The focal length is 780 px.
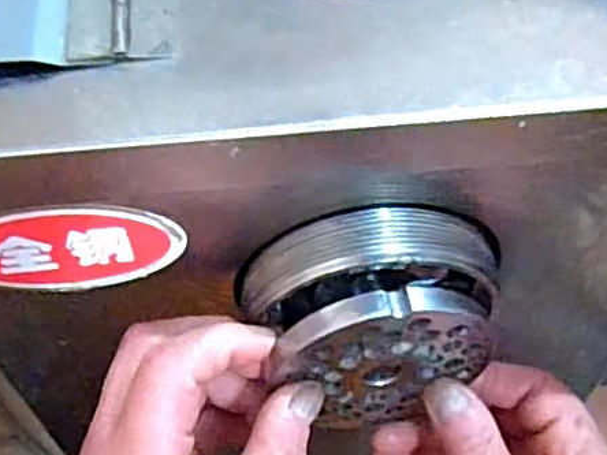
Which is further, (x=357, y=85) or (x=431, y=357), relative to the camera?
(x=431, y=357)

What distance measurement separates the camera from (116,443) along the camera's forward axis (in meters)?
0.234

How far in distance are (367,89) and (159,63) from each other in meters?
0.060

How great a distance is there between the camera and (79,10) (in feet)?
0.766

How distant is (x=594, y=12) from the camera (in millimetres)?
242

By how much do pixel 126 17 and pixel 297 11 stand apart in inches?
2.04

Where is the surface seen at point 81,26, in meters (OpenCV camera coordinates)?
(-0.066, -0.059, 0.230)

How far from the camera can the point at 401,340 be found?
25.9 centimetres

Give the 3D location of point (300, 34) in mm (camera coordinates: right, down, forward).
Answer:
(-1, -58, 235)

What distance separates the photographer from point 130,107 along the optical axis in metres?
0.216

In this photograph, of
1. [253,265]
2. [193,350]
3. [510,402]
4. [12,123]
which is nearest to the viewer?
[12,123]

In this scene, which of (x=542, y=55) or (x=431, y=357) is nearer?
(x=542, y=55)

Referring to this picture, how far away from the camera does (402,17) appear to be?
23.9 centimetres

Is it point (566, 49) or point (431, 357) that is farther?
point (431, 357)

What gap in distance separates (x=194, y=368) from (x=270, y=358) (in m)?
0.033

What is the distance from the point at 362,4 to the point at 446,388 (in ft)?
0.451

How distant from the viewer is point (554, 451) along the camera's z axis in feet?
0.923

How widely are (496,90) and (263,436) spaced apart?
13.0 cm

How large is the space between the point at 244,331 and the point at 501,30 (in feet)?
0.401

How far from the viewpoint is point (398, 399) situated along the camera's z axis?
295mm

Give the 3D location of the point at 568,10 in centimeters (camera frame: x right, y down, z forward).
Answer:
(8.2, -6.7, 24.3)

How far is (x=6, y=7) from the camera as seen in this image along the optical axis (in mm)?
231

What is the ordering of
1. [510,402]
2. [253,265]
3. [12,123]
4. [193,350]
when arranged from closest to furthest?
[12,123] < [193,350] < [253,265] < [510,402]
